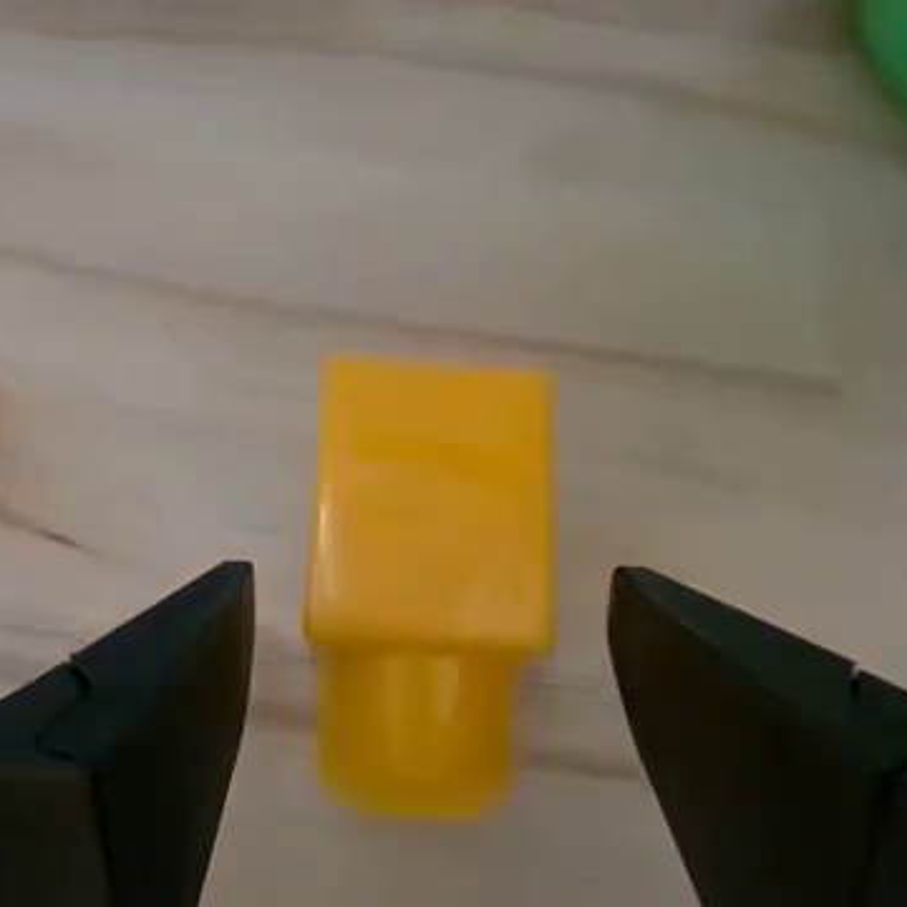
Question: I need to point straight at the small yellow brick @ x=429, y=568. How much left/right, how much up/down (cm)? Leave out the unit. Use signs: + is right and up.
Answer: [-0.1, 0.4]

